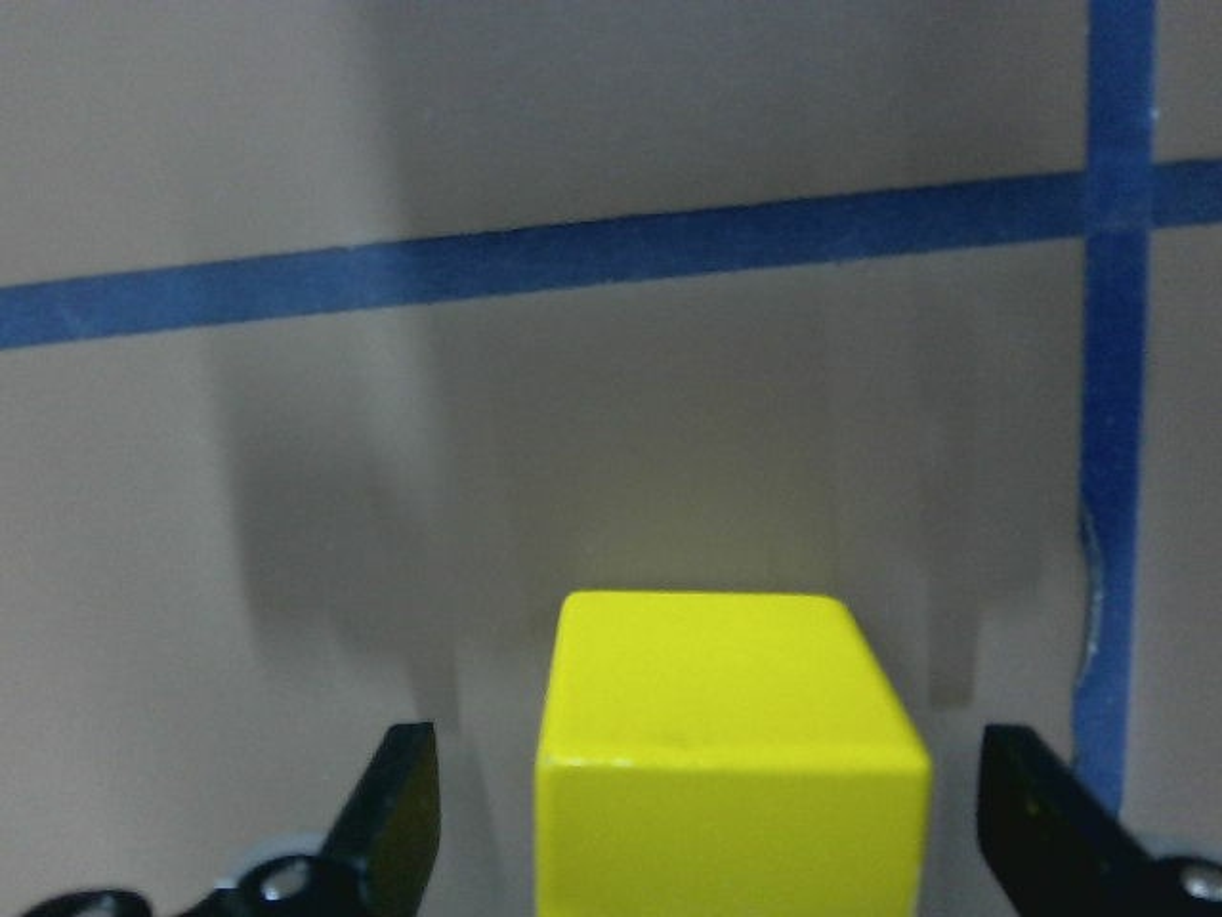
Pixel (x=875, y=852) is 0.053m above the work surface.
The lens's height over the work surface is 0.157m.
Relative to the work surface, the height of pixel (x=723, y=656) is 0.025m.
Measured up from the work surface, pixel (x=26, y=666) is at 0.000m.
